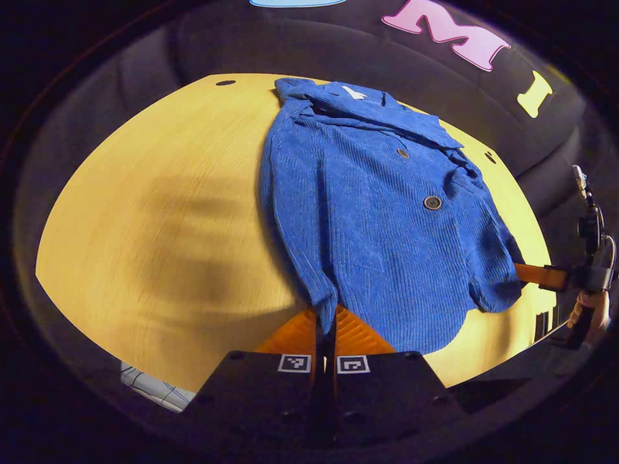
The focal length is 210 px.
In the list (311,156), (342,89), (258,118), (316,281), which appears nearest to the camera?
(316,281)

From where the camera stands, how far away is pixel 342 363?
0.237 ft

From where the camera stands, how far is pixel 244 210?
0.187 metres

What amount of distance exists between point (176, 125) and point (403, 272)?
0.403m

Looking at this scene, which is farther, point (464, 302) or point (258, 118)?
point (258, 118)

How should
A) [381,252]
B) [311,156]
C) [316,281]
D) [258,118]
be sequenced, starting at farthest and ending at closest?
[258,118]
[311,156]
[381,252]
[316,281]

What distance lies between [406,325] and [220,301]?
0.514 feet

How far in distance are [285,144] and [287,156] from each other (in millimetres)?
29

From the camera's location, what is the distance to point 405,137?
0.986ft

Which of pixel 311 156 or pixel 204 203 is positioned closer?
pixel 204 203

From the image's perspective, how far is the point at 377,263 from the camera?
17.2 cm

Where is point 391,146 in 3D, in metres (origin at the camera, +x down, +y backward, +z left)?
(-0.151, -0.274, -0.123)

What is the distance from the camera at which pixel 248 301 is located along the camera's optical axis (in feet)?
0.486

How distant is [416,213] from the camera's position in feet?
0.667

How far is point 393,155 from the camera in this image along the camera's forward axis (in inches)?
10.27

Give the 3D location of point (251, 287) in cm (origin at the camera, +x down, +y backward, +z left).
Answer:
(4.9, -15.4, 4.6)

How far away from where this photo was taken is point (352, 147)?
244 mm

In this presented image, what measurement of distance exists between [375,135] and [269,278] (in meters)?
0.283

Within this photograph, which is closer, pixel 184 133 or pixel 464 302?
pixel 464 302

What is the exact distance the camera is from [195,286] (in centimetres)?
14.4

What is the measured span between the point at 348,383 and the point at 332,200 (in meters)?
0.169

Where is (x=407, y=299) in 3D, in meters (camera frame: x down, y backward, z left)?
(0.067, -0.156, -0.085)

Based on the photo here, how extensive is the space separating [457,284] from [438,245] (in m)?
0.051
